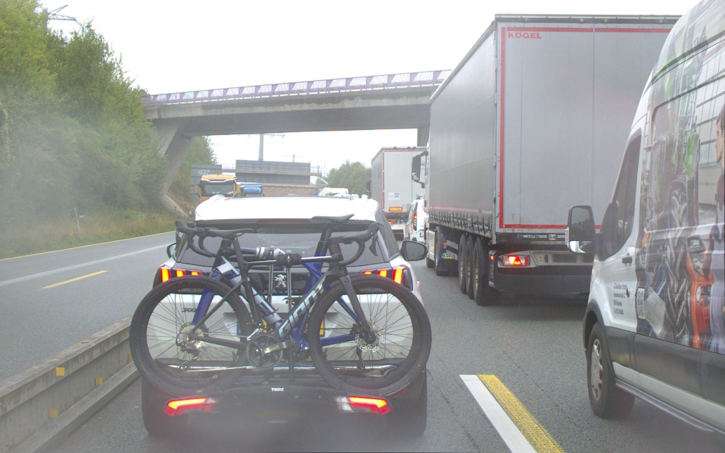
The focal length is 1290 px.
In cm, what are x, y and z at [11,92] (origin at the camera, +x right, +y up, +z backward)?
(-1418, 523, -5260)

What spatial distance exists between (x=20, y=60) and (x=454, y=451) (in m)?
52.3

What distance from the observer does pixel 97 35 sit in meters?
70.4

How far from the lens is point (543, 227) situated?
1666 cm

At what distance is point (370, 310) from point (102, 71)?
65.6m

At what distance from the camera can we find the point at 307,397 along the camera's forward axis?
272 inches

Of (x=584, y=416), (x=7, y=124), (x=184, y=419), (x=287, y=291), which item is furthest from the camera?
(x=7, y=124)

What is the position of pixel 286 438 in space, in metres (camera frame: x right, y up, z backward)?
(-0.39, -1.15, -6.91)

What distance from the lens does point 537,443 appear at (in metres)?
8.38

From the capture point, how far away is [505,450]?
300 inches

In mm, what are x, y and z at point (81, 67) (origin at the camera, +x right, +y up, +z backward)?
(-15347, 8436, -71221)

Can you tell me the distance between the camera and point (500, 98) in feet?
54.9

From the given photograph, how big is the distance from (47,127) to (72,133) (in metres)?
1.78

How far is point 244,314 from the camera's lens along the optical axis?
7.09 m

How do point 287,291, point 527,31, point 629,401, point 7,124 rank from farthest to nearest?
point 7,124
point 527,31
point 629,401
point 287,291

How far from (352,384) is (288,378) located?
16.9 inches

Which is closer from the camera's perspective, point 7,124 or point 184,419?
point 184,419

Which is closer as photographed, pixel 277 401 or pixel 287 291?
pixel 277 401

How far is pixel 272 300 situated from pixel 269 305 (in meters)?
0.18

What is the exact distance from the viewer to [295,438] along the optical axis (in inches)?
271

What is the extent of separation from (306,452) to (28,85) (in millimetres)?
48992

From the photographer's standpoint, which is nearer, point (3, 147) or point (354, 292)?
point (354, 292)

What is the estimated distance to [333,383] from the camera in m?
6.98
